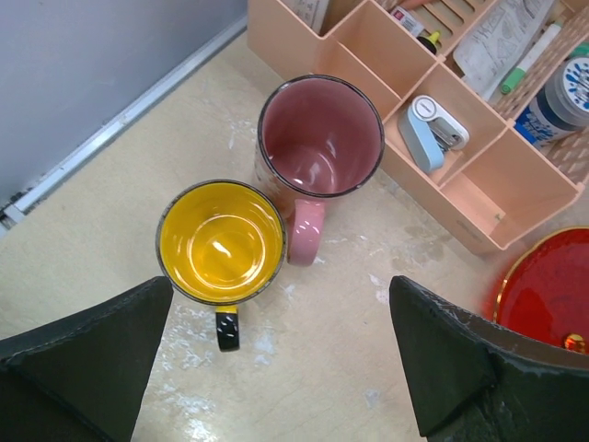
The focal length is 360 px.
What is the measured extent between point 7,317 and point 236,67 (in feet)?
1.005

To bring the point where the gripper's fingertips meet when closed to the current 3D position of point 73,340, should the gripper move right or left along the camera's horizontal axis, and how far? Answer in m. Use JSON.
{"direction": "left", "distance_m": 0.045}

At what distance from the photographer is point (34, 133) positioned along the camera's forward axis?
0.314 metres

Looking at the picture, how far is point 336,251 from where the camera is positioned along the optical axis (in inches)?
13.66

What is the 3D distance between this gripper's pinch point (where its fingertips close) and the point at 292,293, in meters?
0.189

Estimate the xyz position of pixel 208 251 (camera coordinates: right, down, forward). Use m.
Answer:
(-0.081, 0.025, 0.320)

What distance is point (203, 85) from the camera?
1.173 feet

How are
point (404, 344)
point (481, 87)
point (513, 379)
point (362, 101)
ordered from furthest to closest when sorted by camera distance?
point (481, 87), point (362, 101), point (404, 344), point (513, 379)

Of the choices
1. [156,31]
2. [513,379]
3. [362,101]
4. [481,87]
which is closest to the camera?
[513,379]

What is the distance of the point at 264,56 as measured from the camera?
14.36 inches

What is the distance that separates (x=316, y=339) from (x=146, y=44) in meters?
0.327

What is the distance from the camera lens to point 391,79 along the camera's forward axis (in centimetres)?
34.2

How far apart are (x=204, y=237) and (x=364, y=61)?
0.749ft

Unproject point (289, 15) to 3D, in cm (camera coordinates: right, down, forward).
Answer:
(-0.8, -17.1, 29.1)

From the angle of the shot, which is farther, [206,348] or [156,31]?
[156,31]

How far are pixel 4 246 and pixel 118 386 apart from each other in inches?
11.17

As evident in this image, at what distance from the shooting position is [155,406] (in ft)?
0.980

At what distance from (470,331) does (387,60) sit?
12.00 inches

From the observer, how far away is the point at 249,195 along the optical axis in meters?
0.267

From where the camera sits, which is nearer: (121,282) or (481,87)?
(121,282)

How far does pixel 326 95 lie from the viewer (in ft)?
0.844

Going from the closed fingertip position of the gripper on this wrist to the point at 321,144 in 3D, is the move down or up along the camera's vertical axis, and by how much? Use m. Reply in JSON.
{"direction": "up", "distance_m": 0.098}

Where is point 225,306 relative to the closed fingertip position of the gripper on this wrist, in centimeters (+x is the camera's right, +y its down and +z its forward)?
(-4.2, 3.1, 9.6)

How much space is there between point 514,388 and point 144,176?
0.332 m

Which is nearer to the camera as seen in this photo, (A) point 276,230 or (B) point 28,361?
(B) point 28,361

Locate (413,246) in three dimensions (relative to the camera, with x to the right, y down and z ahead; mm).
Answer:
(115, 22, 360)

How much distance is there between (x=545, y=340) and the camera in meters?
0.361
